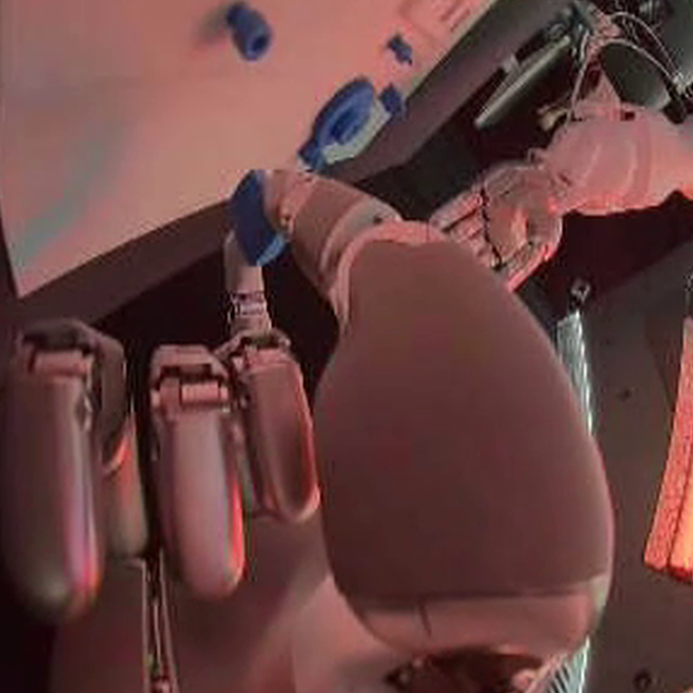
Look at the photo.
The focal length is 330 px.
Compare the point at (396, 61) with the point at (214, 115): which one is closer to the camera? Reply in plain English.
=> The closer one is the point at (214, 115).
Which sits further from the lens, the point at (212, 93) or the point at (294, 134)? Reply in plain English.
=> The point at (294, 134) is further away.
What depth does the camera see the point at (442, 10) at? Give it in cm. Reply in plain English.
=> Looks like 18.7 cm.
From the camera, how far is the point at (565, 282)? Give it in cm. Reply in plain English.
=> Maybe 253.3 cm.
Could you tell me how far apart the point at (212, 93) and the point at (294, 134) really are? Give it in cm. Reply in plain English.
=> Best guess: 11.4 cm.
